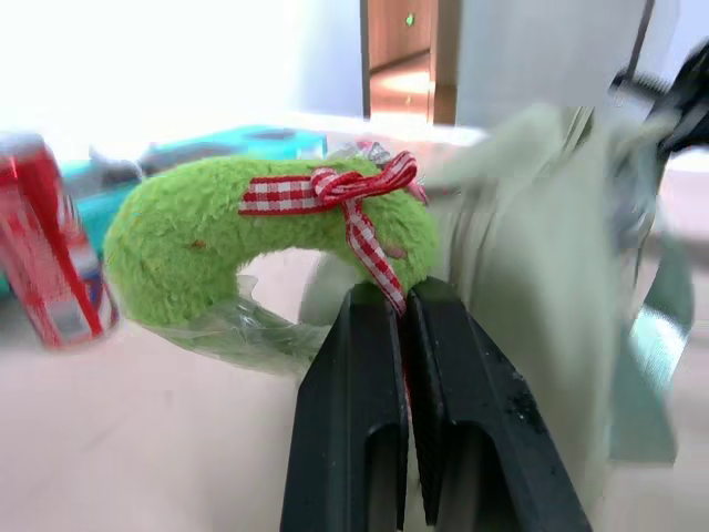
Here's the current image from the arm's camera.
Operator: Would you say the spot at pixel column 208, row 265 or the spot at pixel column 512, row 176 is farther from the camera? Tell me briefly.
Robot: Farther: the spot at pixel column 512, row 176
Operator: The green plush keychain at column 255, row 238 vs the spot at pixel column 307, row 401: is the first one nearer the camera? Answer yes or no.
Robot: no
Operator: Can you tell me which is farther away, the spot at pixel column 274, row 234 or the spot at pixel column 515, row 386? Answer in a sentence.
Robot: That would be the spot at pixel column 274, row 234.
Operator: Roughly how far is the spot at pixel column 347, row 302 from the green plush keychain at column 255, row 238 in the actual scene? Tell me briefly.
Robot: Roughly 0.024 m in a straight line.
Operator: Tell me the distance from the viewpoint to the spot at pixel column 347, row 302. Answer in a sentence.
Robot: Its depth is about 0.077 m.
Operator: Find the depth of the spot at pixel column 379, row 194. Answer in a sentence.
Robot: Its depth is about 0.083 m.
